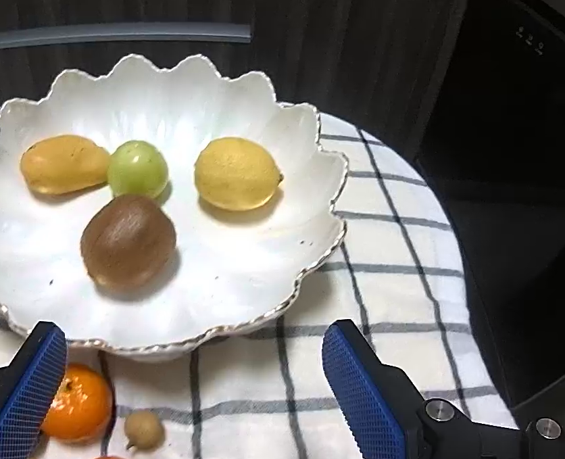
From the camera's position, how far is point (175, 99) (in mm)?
365

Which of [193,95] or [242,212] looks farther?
[193,95]

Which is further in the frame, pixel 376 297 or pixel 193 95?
pixel 193 95

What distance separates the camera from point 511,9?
0.534 meters

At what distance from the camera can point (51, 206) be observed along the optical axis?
30.0cm

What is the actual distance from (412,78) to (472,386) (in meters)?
0.715

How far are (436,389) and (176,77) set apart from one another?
0.340 m

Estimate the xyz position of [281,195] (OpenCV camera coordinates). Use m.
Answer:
(-0.001, -0.026, 0.329)

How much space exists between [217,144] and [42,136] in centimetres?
16.0

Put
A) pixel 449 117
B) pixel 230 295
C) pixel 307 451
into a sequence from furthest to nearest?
pixel 449 117 → pixel 230 295 → pixel 307 451

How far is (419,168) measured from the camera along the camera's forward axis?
3.057 feet

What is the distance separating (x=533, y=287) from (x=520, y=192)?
0.476ft

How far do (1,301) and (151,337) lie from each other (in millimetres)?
95

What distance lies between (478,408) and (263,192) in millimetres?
225

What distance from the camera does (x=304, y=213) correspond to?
303mm

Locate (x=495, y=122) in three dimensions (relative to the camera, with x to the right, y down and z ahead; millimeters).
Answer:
(376, -174, 640)

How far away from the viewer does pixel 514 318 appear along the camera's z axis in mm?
591

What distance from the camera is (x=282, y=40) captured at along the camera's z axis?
74.1 cm

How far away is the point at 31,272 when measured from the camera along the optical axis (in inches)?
10.06

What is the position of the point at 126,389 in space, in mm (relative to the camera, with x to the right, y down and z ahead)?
(-91, 99, 228)

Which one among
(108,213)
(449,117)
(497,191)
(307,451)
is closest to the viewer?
(307,451)

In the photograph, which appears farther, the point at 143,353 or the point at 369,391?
the point at 143,353

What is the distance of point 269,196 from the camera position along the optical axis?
30.7 centimetres
